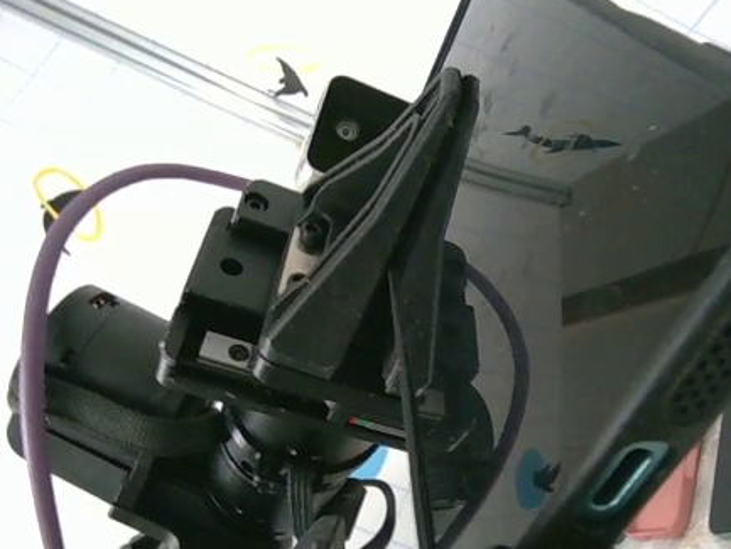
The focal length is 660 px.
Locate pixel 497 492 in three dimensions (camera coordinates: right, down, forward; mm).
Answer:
(16, 26, 77)

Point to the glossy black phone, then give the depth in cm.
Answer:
[566,222], 8.2 cm

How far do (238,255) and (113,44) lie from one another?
84.1cm

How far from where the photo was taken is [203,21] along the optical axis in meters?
0.85

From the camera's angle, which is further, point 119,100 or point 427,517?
point 119,100

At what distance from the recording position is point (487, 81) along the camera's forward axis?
13.7cm

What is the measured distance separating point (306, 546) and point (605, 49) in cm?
7.3

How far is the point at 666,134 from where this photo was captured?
65 mm

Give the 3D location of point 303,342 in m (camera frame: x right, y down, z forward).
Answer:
(-0.015, 0.017, 0.170)

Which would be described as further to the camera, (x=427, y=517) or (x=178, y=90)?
(x=178, y=90)

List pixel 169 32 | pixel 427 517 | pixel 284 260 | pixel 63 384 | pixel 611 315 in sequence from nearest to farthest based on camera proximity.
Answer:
pixel 611 315 < pixel 427 517 < pixel 284 260 < pixel 63 384 < pixel 169 32

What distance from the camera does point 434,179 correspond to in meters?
0.15

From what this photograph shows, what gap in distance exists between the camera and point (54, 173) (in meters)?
0.89

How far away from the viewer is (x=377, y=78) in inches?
31.74

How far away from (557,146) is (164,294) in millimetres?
819

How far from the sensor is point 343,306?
165 millimetres

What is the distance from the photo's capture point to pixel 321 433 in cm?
20.6

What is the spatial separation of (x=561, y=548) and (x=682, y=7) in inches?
23.46
